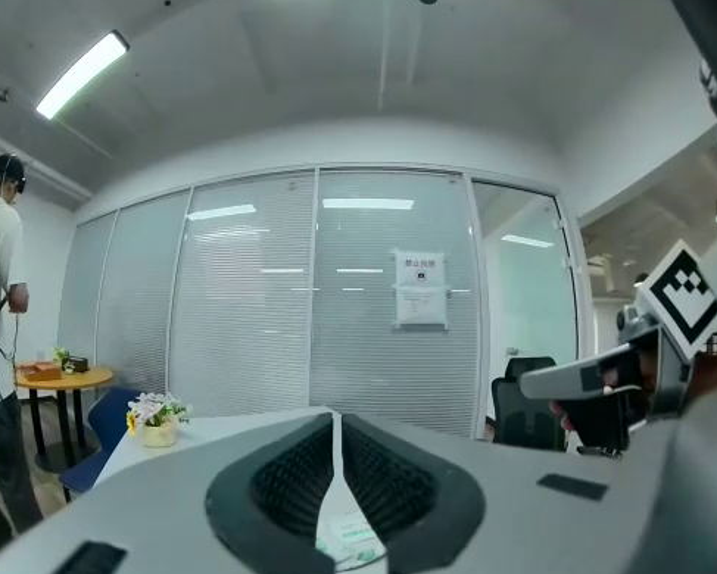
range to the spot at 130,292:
1.42m
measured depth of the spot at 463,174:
1.57m
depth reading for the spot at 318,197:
1.53m
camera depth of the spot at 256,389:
1.27m
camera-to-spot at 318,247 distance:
1.45m
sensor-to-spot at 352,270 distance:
1.42m
